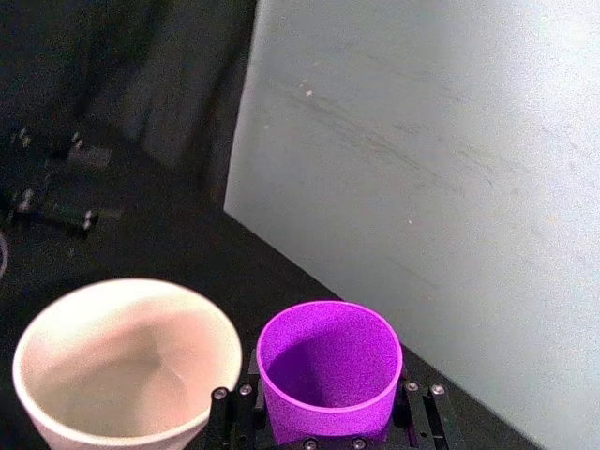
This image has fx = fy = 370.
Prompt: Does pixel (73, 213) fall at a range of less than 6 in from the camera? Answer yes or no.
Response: no

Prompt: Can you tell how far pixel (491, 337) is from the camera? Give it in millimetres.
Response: 684

